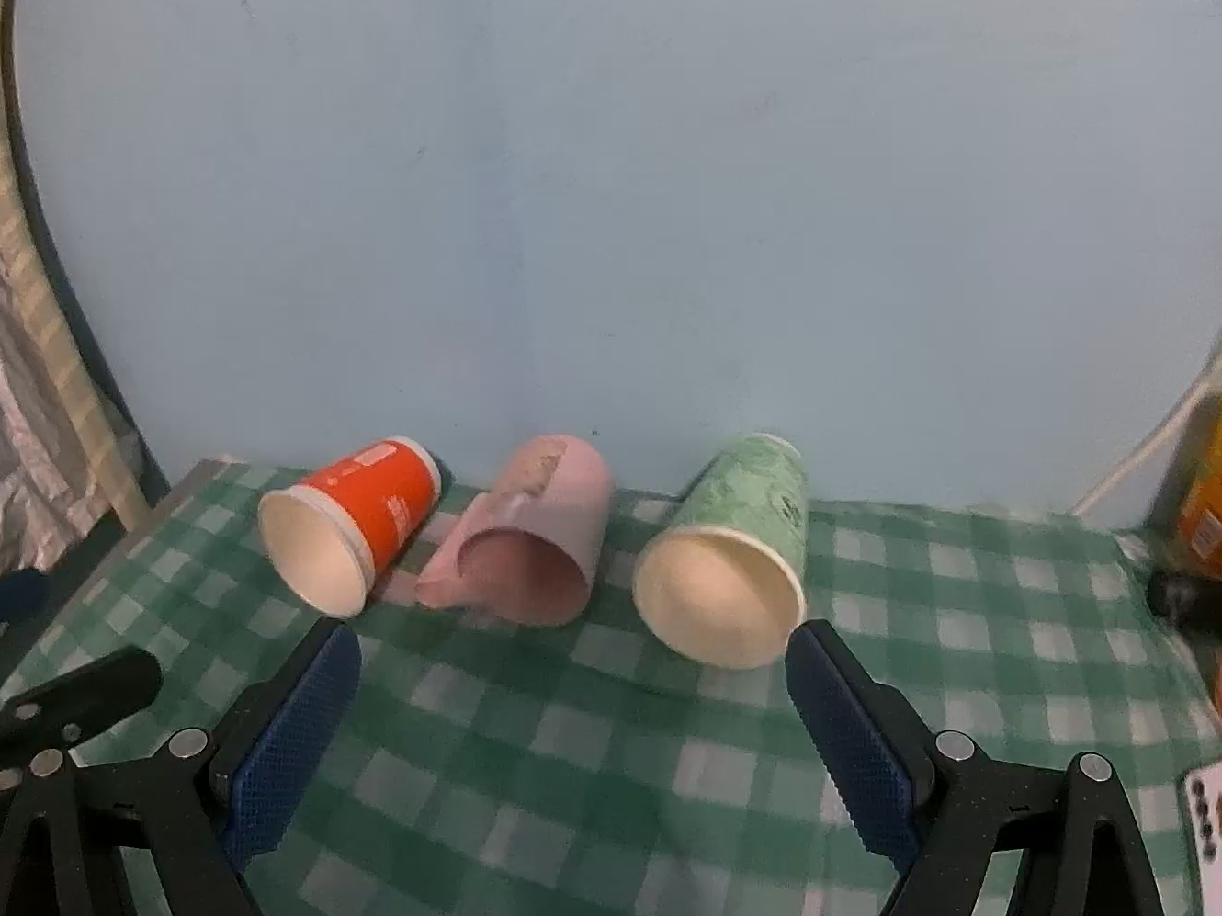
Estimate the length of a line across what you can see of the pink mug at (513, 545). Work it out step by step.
True size: about 10.7 cm
Edges: (498, 615), (537, 437)
Apparent size = sqrt((537 - 498)^2 + (615 - 437)^2) = 182 px
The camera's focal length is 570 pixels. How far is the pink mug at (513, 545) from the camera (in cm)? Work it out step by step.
Distance = focal length * true size / apparent size = 570 * 10.7 / 182 = 33.5 cm
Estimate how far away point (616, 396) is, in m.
0.361
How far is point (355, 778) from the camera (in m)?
0.232
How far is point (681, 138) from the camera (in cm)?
25.9
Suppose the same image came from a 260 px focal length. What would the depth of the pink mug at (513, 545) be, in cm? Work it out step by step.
Distance = focal length * true size / apparent size = 260 * 10.7 / 182 = 15.3 cm
